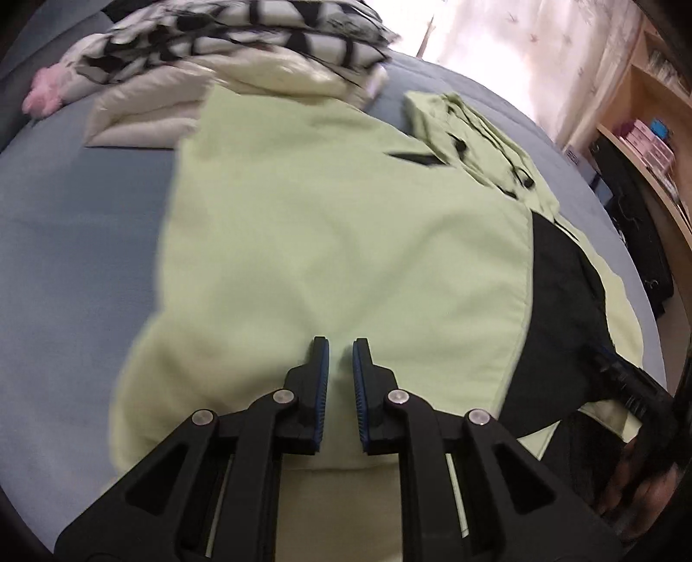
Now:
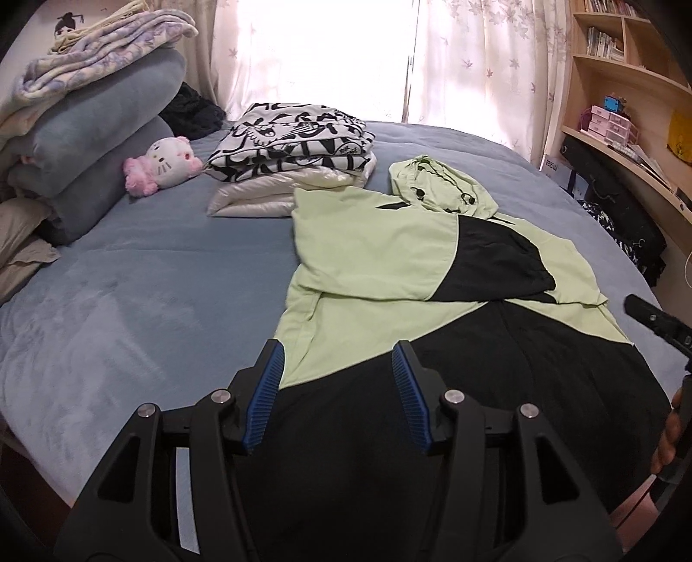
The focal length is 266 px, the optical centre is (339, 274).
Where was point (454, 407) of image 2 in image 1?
on the gripper
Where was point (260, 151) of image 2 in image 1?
[163, 20]
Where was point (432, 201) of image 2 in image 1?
[478, 166]
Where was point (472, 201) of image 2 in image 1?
[528, 184]
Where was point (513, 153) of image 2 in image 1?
[540, 130]
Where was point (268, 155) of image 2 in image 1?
[177, 26]
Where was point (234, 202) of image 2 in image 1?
[118, 121]
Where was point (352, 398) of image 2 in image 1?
out of view
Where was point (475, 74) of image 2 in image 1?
[519, 32]
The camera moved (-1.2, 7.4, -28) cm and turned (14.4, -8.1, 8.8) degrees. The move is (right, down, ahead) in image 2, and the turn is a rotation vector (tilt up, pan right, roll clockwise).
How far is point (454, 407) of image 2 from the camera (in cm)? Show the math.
In image 1: it moves with the camera, so can't triangulate
Depth by eye ≈ 6.7 cm
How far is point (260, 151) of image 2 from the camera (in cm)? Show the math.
In image 1: (163, 20)
Lens distortion: too large to triangulate
Depth by eye ≈ 45.7 cm
